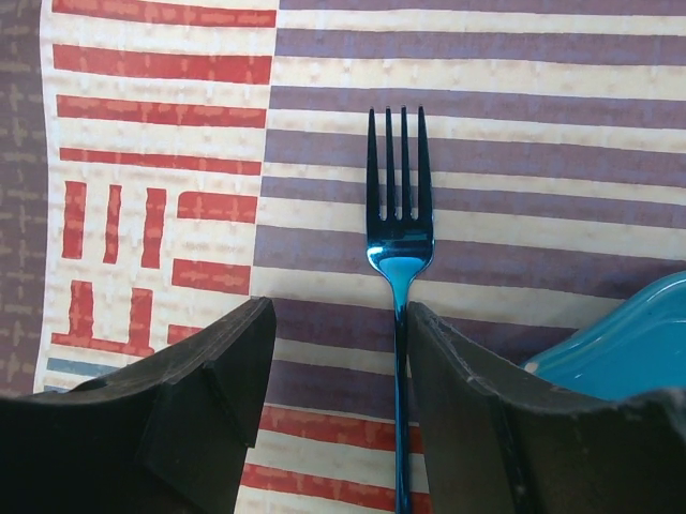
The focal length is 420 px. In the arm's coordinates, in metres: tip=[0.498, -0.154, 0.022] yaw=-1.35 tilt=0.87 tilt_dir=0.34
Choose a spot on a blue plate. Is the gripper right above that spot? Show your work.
Blue plate: pixel (632, 353)
Spot straight below the gripper: (337, 304)
Gap right in the image ≈ 0.098 m
Gap up in the image ≈ -0.013 m
Image right, in the arm's axes = (cos(yaw), sin(yaw)) = (cos(-1.35), sin(-1.35)) = (0.219, -0.976)
Image up, in the arm's axes = (-sin(yaw), cos(yaw)) = (0.976, 0.219)
Move = gap right * image right + gap up * image up = 0.098 * (0.219, -0.976) + (-0.013) * (0.976, 0.219) = (0.009, -0.098) m
Target = tip + move = (0.498, -0.154) + (0.009, -0.098) = (0.507, -0.252) m
Distance to move = sqrt(0.009^2 + (-0.098)^2) = 0.098 m
Lined up (within 0.02 m)? 0.098 >= 0.02, so no
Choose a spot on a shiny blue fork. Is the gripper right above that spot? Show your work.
Shiny blue fork: pixel (399, 241)
Spot straight below the gripper: (337, 304)
Gap right in the image ≈ 0.023 m
Gap up in the image ≈ 0.024 m
Image right, in the arm's axes = (cos(yaw), sin(yaw)) = (cos(-1.35), sin(-1.35)) = (0.219, -0.976)
Image up, in the arm's axes = (-sin(yaw), cos(yaw)) = (0.976, 0.219)
Move = gap right * image right + gap up * image up = 0.023 * (0.219, -0.976) + 0.024 * (0.976, 0.219) = (0.028, -0.017) m
Target = tip + move = (0.498, -0.154) + (0.028, -0.017) = (0.526, -0.171) m
Distance to move = sqrt(0.028^2 + (-0.017)^2) = 0.033 m
Lined up (within 0.02 m)? 0.033 >= 0.02, so no
